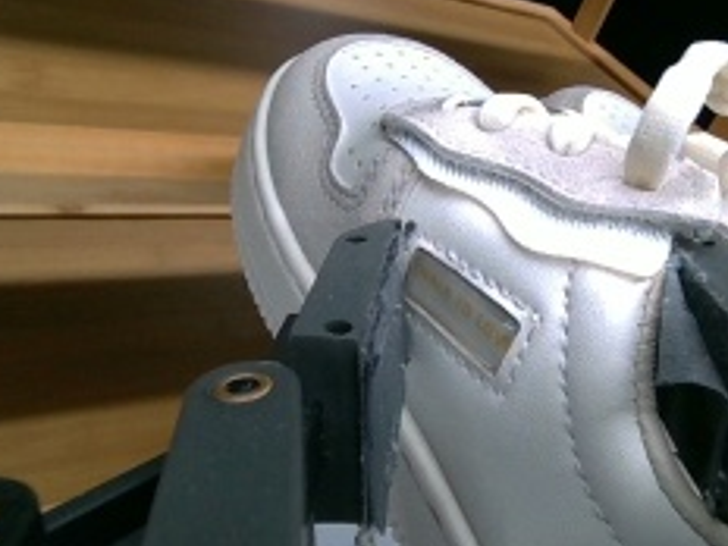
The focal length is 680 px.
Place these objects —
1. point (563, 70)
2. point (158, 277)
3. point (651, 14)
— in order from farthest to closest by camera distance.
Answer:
point (651, 14) > point (158, 277) > point (563, 70)

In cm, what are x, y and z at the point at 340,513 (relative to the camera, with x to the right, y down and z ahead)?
(-0.2, 2.8, 8.2)

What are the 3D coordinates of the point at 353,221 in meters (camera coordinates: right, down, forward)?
(-0.001, -0.009, 0.124)

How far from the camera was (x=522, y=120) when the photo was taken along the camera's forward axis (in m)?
0.125

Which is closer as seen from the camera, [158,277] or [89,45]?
[89,45]

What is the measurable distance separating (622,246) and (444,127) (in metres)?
0.042

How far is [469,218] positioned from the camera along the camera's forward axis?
0.342 feet

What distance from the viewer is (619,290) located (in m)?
0.091

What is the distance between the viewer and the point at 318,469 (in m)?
0.078

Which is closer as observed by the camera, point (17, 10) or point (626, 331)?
point (626, 331)

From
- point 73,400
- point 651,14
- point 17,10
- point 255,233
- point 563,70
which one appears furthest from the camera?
point 651,14

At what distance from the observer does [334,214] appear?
12.9cm

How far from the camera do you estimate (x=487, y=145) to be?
0.114m

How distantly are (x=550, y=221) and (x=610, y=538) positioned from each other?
4.4cm

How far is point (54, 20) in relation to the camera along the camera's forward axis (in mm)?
247

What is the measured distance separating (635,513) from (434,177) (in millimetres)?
58

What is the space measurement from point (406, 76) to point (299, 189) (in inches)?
1.72

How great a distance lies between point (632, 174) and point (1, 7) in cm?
22.2

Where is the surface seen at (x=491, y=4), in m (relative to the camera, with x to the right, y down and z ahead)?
(0.084, -0.178, 0.436)

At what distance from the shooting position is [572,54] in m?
0.412

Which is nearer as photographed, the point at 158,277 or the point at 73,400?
the point at 73,400

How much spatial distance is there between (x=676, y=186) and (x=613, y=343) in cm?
3.3

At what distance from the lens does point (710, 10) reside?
1.231 m
